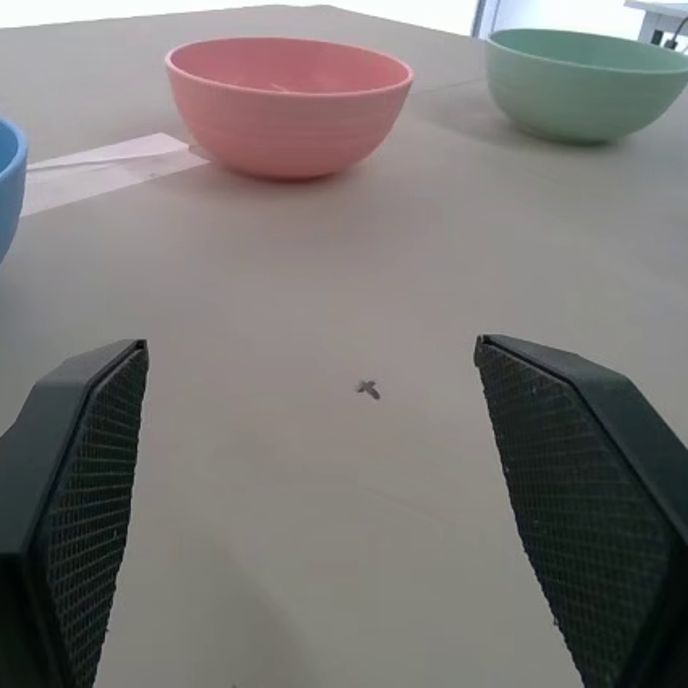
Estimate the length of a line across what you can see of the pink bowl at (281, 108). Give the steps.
True size ≈ 12.3 cm
Endpoints: (178, 108), (401, 108)
Size in the image = 401 − 178 = 223 px
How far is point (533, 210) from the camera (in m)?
0.359
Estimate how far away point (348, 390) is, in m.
0.218
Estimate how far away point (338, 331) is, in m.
0.247
